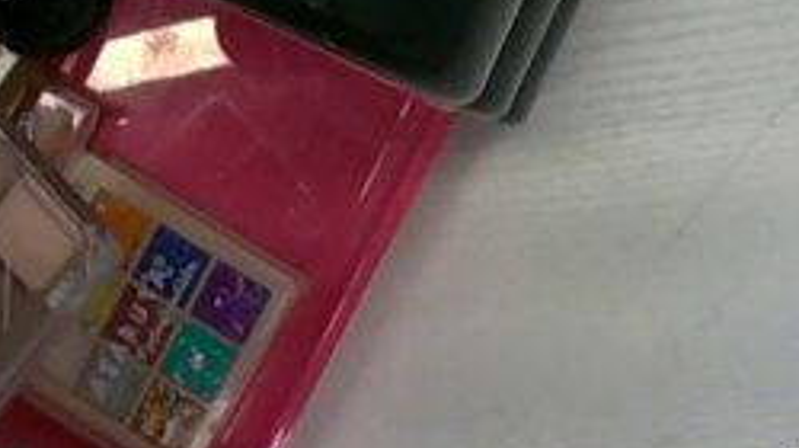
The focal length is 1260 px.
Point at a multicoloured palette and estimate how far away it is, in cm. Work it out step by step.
Location: (164, 347)
Edge pixels: (71, 419), (193, 216)
Apparent size = √((193 - 71)² + (419 - 216)²) = 237 px
True size ≈ 6.7 cm
Distance = focal length · true size / apparent size = 1260 · 6.7 / 237 = 35.6 cm
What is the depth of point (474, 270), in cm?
34.4
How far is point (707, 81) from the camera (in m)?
0.33
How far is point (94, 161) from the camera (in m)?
0.34
